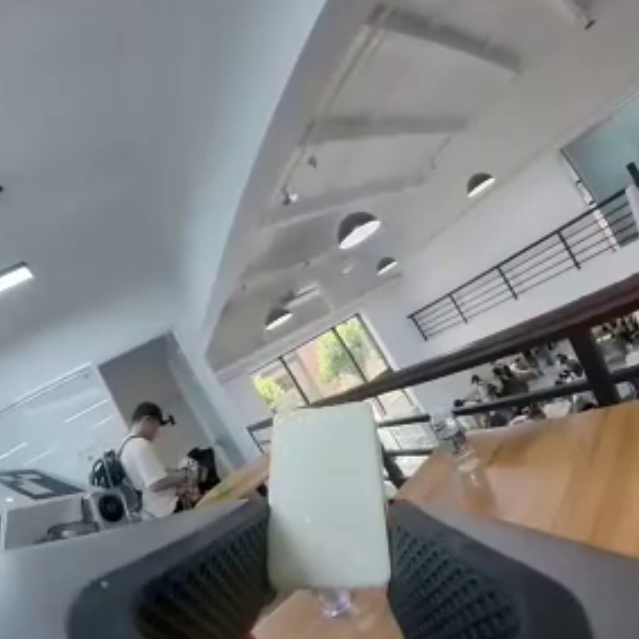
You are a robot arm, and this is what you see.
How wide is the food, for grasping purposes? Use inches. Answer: 1.5 inches
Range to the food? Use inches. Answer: 4.0 inches
